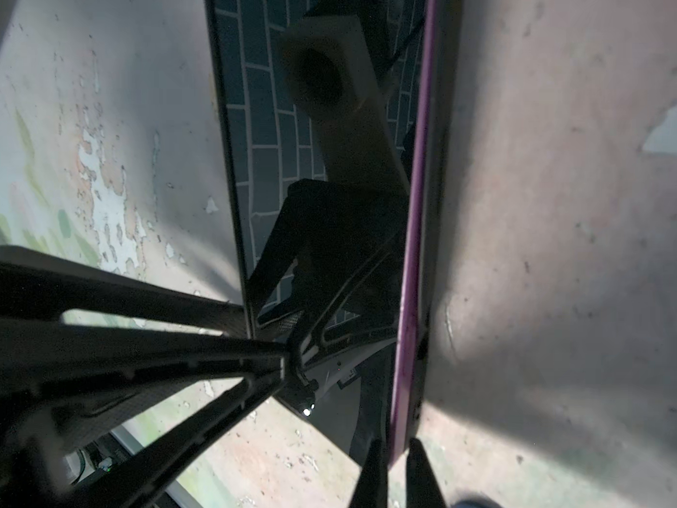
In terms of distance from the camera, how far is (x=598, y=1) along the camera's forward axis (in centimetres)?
5.3

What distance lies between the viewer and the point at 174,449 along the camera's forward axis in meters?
0.100

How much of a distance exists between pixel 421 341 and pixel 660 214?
0.204 ft

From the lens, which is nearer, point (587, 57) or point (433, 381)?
point (587, 57)

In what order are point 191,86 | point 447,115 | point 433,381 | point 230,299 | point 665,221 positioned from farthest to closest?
point 230,299 → point 191,86 → point 433,381 → point 447,115 → point 665,221

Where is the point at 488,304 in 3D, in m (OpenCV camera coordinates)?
(0.039, 0.012, 0.080)

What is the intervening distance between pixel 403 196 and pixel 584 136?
1.62 inches

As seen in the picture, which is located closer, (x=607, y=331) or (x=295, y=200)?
(x=607, y=331)

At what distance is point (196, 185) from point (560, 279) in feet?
0.449

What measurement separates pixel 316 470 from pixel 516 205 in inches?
5.79

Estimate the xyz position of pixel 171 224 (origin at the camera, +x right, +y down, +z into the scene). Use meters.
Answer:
(-0.076, -0.012, 0.169)

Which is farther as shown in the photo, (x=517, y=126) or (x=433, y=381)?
(x=433, y=381)

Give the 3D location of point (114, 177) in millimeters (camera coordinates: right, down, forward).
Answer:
(-111, -36, 189)

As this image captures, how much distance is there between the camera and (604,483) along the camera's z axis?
0.072 meters

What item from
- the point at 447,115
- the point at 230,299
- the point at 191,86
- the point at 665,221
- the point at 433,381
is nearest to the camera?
the point at 665,221

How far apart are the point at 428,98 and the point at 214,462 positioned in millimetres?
251

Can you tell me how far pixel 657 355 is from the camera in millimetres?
59

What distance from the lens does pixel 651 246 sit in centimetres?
5.5

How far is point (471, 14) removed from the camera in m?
0.066

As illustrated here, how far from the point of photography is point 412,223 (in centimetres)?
8.2

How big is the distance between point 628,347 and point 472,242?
0.040 m

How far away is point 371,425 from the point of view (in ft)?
0.374

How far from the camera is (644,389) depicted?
6.2 cm
